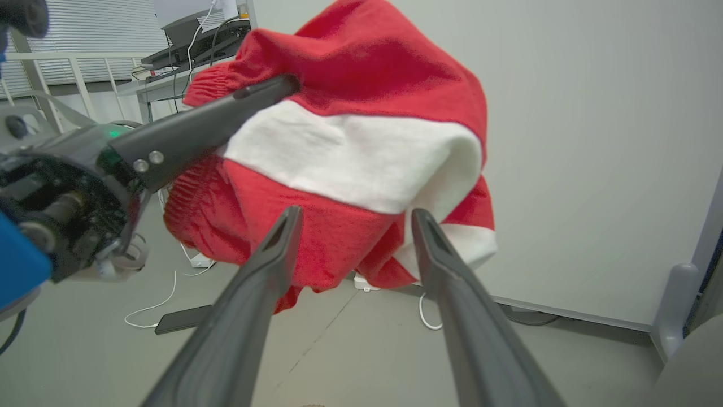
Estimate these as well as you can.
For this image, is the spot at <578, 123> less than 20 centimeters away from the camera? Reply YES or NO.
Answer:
NO
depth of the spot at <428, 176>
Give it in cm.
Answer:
9.2 centimeters
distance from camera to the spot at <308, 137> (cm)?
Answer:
10.9 centimeters
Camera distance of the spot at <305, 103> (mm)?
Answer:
120 millimeters
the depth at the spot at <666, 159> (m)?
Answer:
0.461 meters
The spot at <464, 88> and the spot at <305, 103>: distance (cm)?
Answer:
6.4 centimeters
